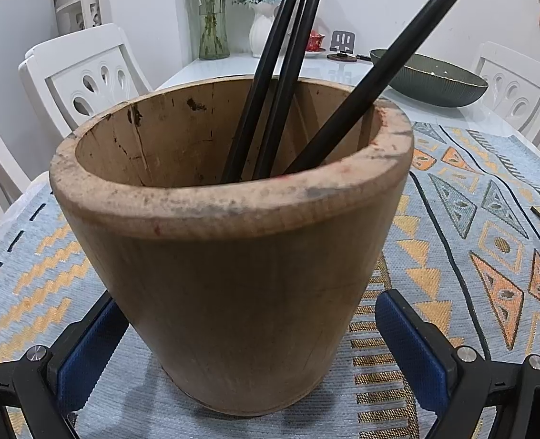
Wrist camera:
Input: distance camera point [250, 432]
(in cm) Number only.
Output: 10.5
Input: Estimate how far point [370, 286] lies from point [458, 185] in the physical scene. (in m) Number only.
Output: 0.175
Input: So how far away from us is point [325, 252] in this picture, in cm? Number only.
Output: 5.1
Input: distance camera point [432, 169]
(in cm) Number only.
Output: 28.3
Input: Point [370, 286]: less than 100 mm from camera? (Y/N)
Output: N.
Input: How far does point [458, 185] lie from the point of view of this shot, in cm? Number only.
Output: 25.5
